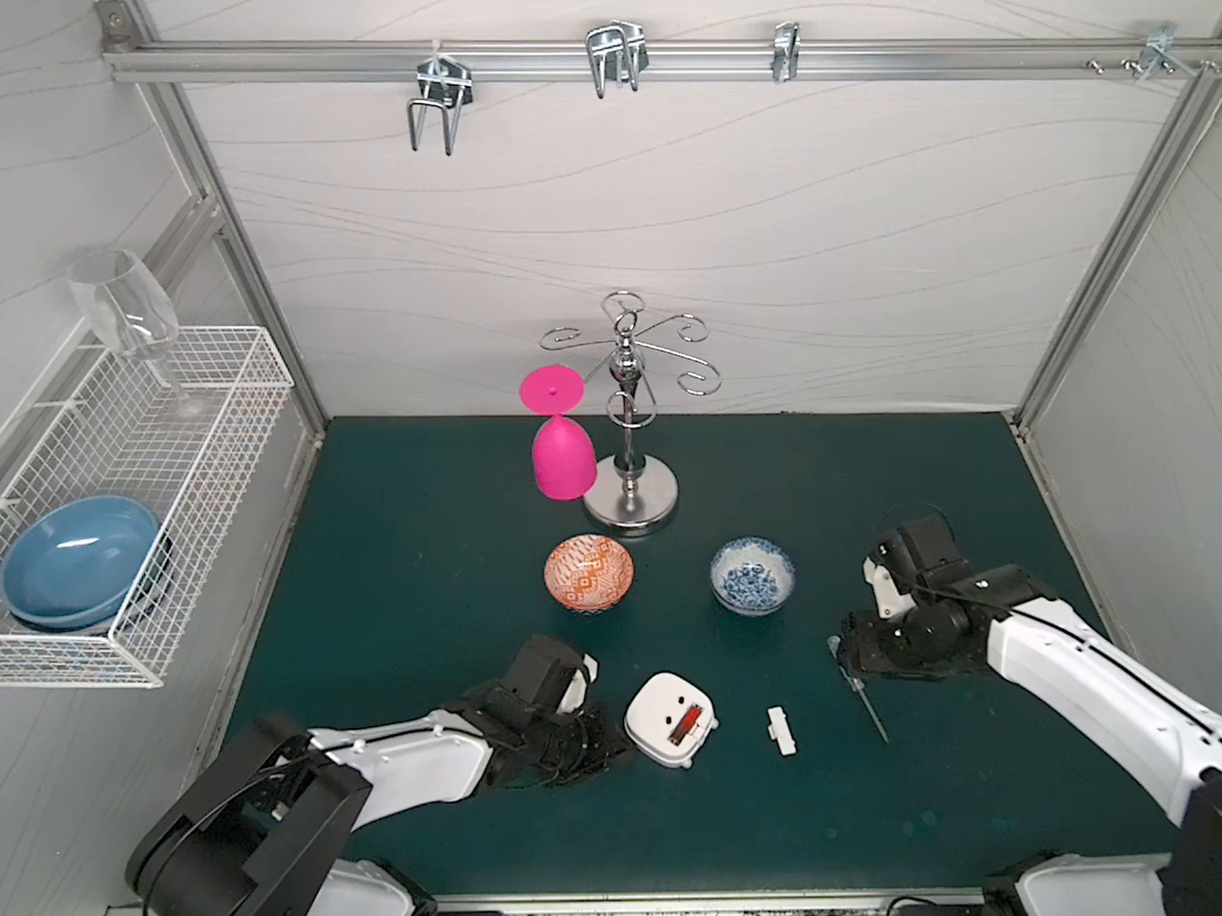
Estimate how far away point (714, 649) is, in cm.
96.0
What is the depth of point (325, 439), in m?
1.223
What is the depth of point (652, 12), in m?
0.805
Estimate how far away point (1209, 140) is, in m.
0.887
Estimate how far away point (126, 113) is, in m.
0.805
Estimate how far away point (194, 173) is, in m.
0.902
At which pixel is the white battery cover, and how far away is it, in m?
(779, 731), 0.903 m
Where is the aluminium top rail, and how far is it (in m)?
(127, 58), 0.776 m
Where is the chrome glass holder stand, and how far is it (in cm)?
(630, 490), 111.0 cm
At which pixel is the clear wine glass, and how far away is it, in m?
(135, 320), 0.703 m
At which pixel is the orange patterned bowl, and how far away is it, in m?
(591, 571), 1.023 m
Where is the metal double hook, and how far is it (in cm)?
(445, 82), 79.5 cm
